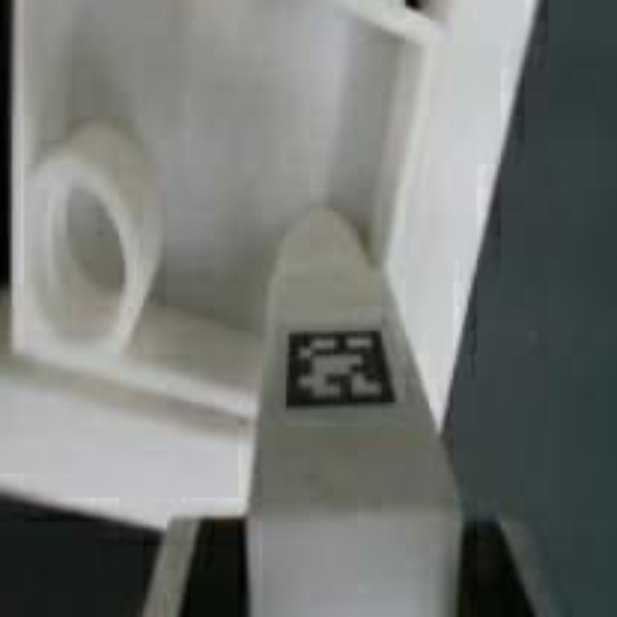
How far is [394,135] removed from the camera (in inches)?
5.47

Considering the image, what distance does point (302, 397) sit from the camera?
3.20 inches

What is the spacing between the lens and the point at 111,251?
15.1cm

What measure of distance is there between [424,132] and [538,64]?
0.176 feet

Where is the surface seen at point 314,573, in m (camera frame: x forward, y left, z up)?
(0.068, -0.001, -0.021)

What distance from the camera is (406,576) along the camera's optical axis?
0.069m

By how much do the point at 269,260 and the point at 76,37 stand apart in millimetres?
68

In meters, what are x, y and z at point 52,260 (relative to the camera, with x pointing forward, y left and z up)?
(0.135, 0.073, 0.008)

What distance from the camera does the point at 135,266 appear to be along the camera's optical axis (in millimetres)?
127

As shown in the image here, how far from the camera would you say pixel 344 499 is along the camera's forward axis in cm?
6.8

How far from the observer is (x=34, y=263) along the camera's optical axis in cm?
12.7

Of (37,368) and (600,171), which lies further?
(600,171)

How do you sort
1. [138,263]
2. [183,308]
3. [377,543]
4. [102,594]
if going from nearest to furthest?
[377,543] < [138,263] < [183,308] < [102,594]

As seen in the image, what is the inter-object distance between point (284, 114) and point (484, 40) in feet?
0.194

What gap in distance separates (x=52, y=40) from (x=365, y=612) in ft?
0.380

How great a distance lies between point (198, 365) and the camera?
0.469 ft

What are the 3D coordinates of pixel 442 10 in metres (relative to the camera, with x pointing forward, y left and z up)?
(0.121, -0.035, 0.043)

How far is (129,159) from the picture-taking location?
0.139 metres

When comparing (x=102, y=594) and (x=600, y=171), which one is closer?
(x=600, y=171)

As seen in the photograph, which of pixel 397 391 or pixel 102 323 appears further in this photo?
pixel 102 323

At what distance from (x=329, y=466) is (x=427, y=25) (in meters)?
0.076

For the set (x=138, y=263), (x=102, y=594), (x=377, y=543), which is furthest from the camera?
(x=102, y=594)

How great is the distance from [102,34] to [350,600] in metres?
0.119
